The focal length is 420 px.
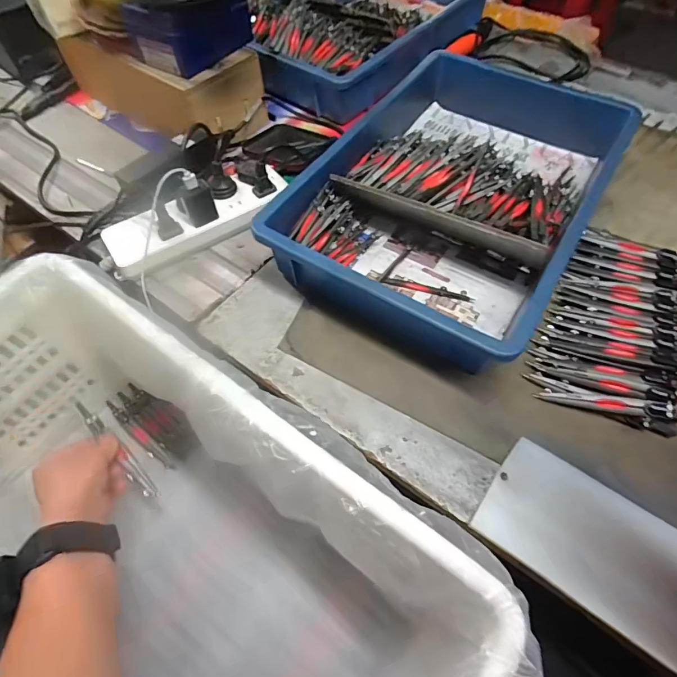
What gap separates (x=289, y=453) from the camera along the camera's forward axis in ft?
0.931

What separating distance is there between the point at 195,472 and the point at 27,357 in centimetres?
21.1

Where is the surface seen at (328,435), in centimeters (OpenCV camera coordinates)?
(-0.9, 8.9, 38.2)

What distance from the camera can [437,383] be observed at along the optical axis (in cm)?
40.8

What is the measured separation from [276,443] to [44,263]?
0.935 ft

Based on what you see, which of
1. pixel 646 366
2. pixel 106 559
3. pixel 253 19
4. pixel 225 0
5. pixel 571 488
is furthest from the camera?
pixel 253 19

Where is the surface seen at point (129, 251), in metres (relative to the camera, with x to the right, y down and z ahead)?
(-0.242, -0.101, 0.484)

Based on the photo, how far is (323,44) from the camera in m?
0.642

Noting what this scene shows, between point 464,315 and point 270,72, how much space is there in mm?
552

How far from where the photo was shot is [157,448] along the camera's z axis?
1.645 ft

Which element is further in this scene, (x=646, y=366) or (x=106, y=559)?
(x=646, y=366)

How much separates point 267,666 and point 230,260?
42.3cm

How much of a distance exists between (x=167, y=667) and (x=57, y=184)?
0.608 m

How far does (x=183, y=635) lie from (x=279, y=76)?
30.76 inches

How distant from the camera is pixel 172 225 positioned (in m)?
0.478

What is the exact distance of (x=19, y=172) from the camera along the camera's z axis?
0.608 metres

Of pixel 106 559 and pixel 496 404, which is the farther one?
pixel 496 404

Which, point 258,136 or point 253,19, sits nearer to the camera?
point 258,136

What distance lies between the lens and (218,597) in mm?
416

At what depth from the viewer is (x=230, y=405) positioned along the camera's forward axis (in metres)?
0.303

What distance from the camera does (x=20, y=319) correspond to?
0.397 meters

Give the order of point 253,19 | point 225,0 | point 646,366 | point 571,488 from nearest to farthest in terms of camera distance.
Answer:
1. point 571,488
2. point 646,366
3. point 225,0
4. point 253,19

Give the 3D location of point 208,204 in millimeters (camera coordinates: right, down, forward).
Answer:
(-155, -159, 498)
